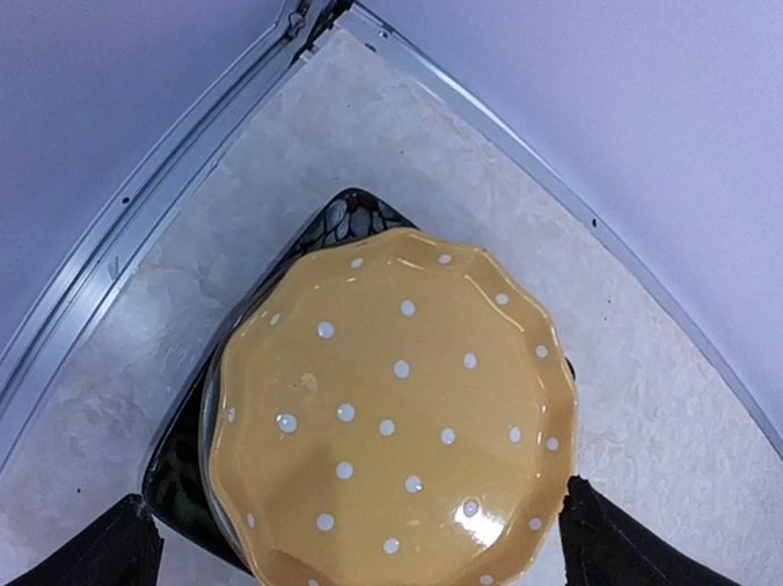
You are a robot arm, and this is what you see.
Lateral offset direction of the orange-dotted plate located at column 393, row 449 relative to the TCP: left or right?
(A) left (B) right
B
How far must you still advance to be level with the orange-dotted plate?
(A) 198 millimeters (B) 96 millimeters (C) 47 millimeters
B
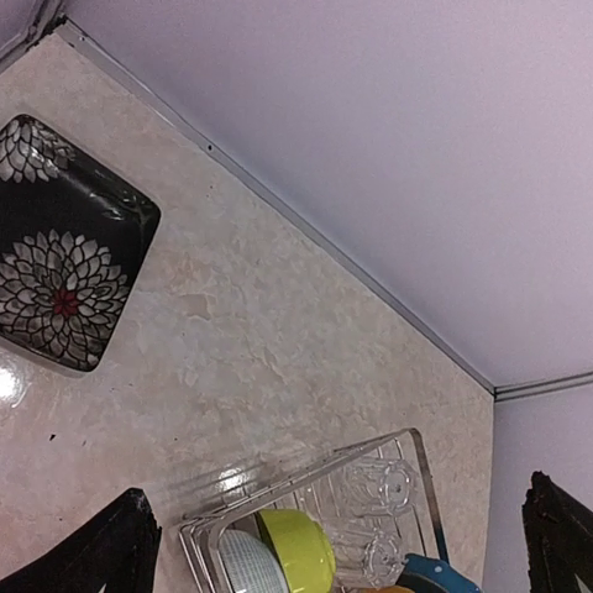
Lateral offset direction of the black plate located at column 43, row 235 relative to the TCP: left or right?
(A) right (B) left
B
How far must you still advance to be level with the black plate?
(A) 56 millimeters (B) 264 millimeters (C) 121 millimeters
B
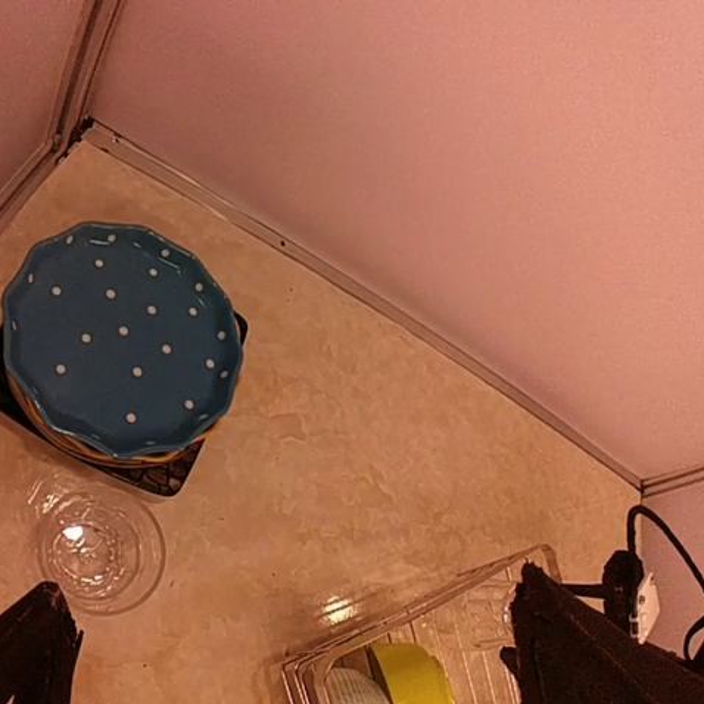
Lateral offset direction of the blue plate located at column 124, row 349 relative to the TCP: left or right?
(A) left (B) right
A
How far must you still advance to be level with the blue plate?
(A) 435 millimeters (B) 292 millimeters (C) 647 millimeters
B
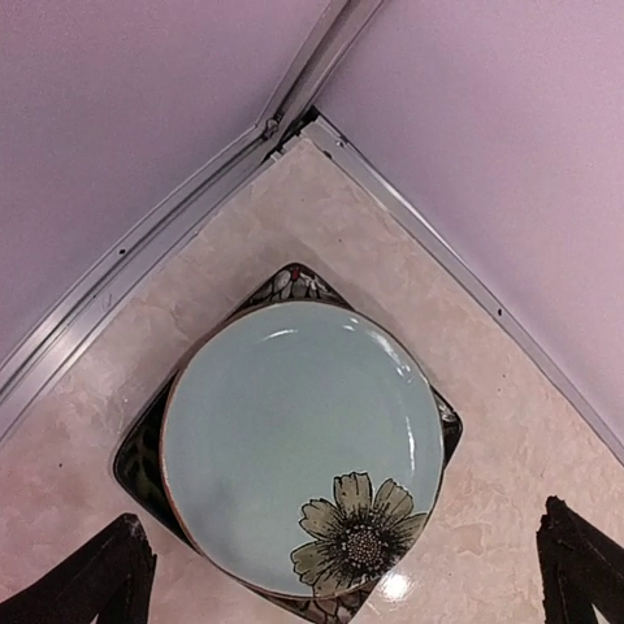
Lateral offset direction of the teal plate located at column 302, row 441 relative to the TCP: left or right?
(A) right (B) left
B
How far must you still advance to be level with the teal plate?
(A) 336 millimeters (B) 164 millimeters (C) 690 millimeters
B
